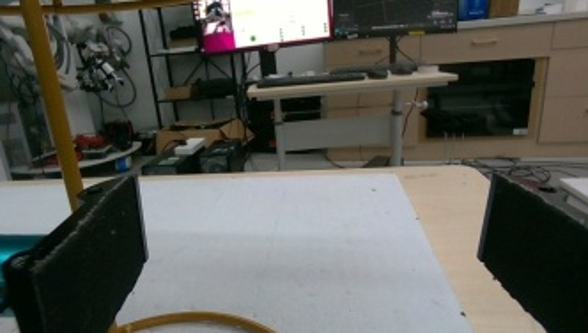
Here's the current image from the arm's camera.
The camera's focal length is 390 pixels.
Q1. For this image, is the stand at 45,89 less than 7.9 centimeters away from the camera? Reply YES or NO.
A1. NO.

Q2. Which of these two is further from the camera: the point at 100,158, the point at 270,77?
A2. The point at 100,158.

Q3. Give me the depth of the point at 496,128. Round it.
A3. 254 centimeters.

